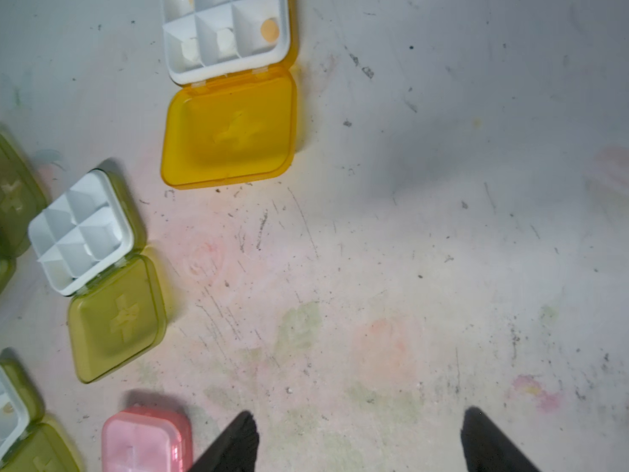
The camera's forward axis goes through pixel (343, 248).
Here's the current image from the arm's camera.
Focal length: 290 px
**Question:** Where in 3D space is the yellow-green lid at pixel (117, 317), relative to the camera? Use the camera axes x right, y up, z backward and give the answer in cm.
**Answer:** [-19.1, -4.6, -23.3]

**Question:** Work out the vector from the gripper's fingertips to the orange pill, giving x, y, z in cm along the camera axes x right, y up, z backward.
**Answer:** [-5.3, 18.6, -9.0]

